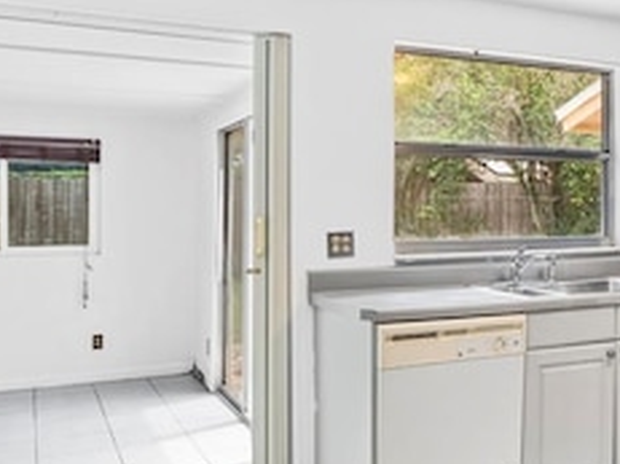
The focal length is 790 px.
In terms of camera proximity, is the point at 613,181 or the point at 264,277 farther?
the point at 613,181

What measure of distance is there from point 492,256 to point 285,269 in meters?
1.05

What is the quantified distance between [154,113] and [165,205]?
716mm

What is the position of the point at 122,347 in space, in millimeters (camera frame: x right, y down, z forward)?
(-1363, 874, 6511)

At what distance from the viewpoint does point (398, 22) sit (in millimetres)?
3524

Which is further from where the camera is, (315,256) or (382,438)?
(315,256)

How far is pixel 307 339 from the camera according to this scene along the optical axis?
338cm

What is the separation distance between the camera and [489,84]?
3.89 m

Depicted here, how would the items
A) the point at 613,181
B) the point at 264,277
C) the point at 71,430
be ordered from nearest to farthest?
the point at 264,277 < the point at 613,181 < the point at 71,430

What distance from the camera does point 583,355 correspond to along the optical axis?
3105 millimetres

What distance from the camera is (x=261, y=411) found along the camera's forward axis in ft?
11.0

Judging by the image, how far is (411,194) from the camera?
3.75 meters

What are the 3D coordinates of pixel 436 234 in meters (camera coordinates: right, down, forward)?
(0.62, 0.01, 3.79)

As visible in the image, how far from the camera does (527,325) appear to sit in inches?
119

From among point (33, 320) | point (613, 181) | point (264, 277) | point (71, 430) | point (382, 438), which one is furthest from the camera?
point (33, 320)

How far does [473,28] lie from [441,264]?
1133mm

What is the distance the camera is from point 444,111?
380cm

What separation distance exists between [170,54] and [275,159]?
4.29 feet

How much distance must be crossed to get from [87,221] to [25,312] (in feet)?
2.55

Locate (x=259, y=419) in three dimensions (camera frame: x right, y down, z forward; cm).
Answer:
(-18, 76, 336)

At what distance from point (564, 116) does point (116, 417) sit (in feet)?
11.0

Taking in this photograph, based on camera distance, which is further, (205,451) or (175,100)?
(175,100)

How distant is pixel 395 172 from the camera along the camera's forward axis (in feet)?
11.9
